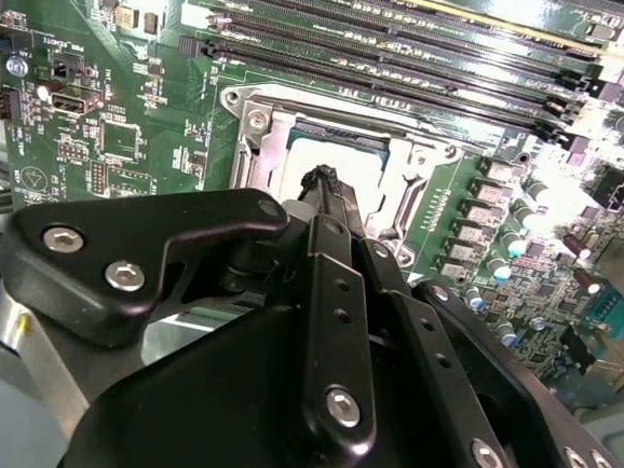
* **the spot at pixel (x=258, y=386) vs the spot at pixel (x=580, y=225) closest:** the spot at pixel (x=258, y=386)
* **camera depth of the spot at pixel (x=370, y=19):** 15.7 cm
* **the spot at pixel (x=35, y=55) range from camera:** 16.7 cm
* **camera range to the spot at pixel (x=509, y=21):** 15.9 cm
